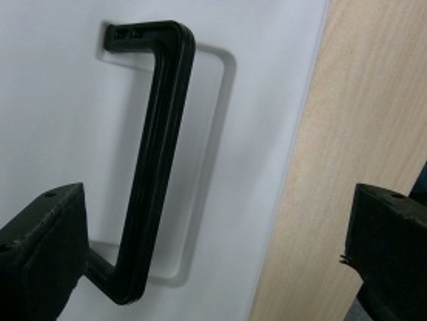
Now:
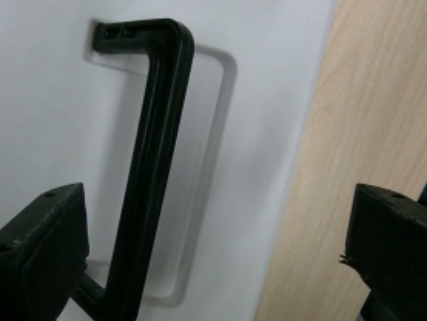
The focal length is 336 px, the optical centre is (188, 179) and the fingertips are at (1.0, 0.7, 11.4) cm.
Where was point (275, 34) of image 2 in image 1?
[271, 32]
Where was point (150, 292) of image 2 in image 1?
[156, 273]
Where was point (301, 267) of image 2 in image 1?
[299, 253]
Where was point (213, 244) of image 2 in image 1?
[214, 229]
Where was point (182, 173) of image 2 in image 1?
[186, 163]
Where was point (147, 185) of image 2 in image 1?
[153, 173]
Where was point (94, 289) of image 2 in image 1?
[105, 267]
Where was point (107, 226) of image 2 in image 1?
[117, 211]
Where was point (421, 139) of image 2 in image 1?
[414, 131]
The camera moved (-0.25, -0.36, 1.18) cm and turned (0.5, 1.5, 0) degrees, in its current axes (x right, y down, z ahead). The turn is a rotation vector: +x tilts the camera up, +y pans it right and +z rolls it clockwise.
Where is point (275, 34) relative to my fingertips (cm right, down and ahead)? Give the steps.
In image 1: (271, 32)
Lens distortion: small, but there's too little parallax to triangulate reliably
Depth ≈ 13.8 cm
Right of the camera = (x - centre x) * depth / focal length = (275 - 188) * 13.8 / 336 = 3.6 cm
Down from the camera = (y - centre y) * depth / focal length = (34 - 179) * 13.8 / 336 = -6.0 cm
From the fingertips = (right, down, depth) - fingertips = (3.6, -6.0, 13.8) - (1.0, 0.7, 11.4) = (2.6, -6.7, 2.4) cm
Between the fingers? no
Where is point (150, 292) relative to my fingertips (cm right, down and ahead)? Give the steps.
In image 1: (156, 273)
Lens distortion: small
With the camera's turn undone = (156, 273) rotated by (-0.5, -1.5, 0) degrees = (147, 276)
Shift in y = 276 - 292 = -16 px
Pixels from centre = 276 - 179 = 97 px
Depth = (focal length * move down - pixels from centre * move ahead) / shift = (336 * (-0.36) - 97 * 1.18) / (-16) = (-120.96 - 114.46) / (-16) = -235.42 / (-16) = 14.7 cm
Right of the camera = (x - centre x) * depth / focal length = (150 - 188) * 14.7 / 336 = -1.7 cm
Down from the camera = (y - centre y) * depth / focal length = (292 - 179) * 14.7 / 336 = 4.9 cm
From the fingertips = (right, down, depth) - fingertips = (-1.7, 4.9, 14.7) - (1.0, 0.7, 11.4) = (-2.7, 4.2, 3.3) cm
Between the fingers? no
